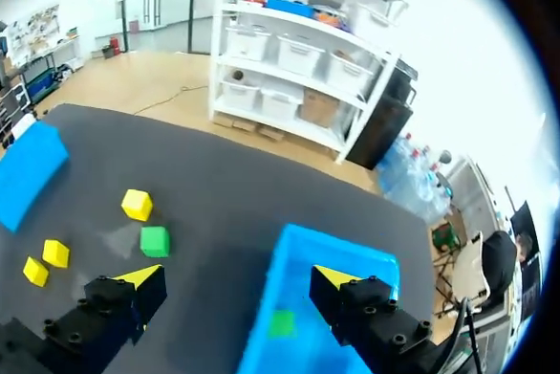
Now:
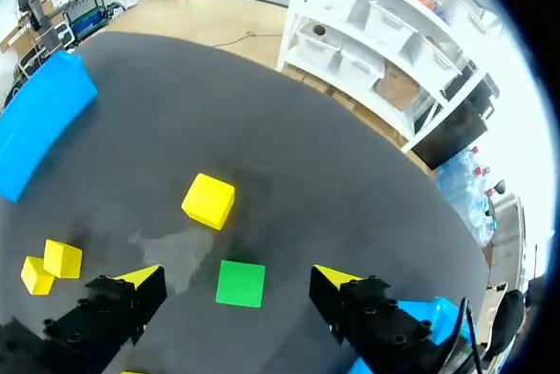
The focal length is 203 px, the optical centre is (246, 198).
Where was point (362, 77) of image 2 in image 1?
[284, 108]
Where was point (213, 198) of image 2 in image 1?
[138, 200]
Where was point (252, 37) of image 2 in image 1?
[186, 92]
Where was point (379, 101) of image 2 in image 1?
[305, 125]
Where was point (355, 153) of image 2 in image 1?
[227, 166]
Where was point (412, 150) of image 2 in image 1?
[346, 159]
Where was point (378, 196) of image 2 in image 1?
[246, 187]
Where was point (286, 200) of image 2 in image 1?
[180, 200]
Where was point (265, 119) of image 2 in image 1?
[169, 159]
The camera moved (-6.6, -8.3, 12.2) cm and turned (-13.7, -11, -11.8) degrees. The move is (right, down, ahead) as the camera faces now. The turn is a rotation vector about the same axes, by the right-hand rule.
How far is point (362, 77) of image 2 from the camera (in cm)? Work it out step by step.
Same point in image 1: (284, 108)
Lens distortion: too large to triangulate
Depth: about 93.6 cm
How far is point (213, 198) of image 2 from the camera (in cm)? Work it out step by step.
Same point in image 1: (138, 200)
Lens distortion: too large to triangulate
Depth: about 13.7 cm
